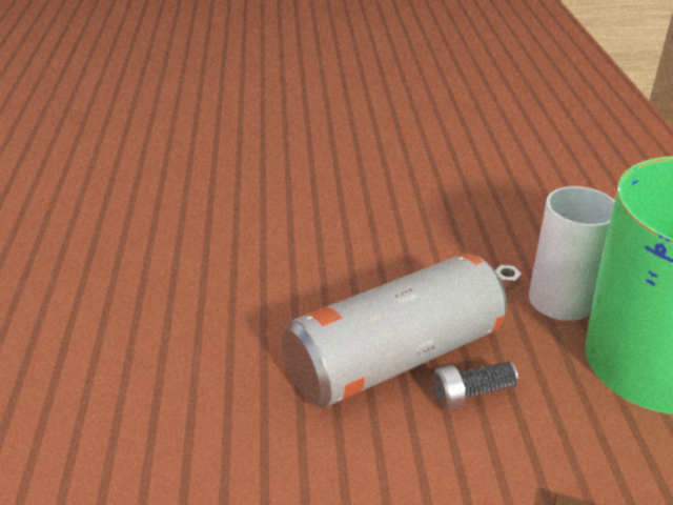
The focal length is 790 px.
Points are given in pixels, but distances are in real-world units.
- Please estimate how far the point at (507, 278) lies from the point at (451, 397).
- 131 mm
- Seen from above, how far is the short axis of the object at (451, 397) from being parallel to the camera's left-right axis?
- 73°
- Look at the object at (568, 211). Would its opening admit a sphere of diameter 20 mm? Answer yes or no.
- Yes
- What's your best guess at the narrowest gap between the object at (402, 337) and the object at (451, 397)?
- 9 mm
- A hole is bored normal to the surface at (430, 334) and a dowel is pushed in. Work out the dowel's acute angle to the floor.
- 22°
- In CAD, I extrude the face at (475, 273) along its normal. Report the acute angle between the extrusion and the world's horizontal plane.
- 74°
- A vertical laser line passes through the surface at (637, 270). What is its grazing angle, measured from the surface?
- 1°
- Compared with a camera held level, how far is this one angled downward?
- 37°
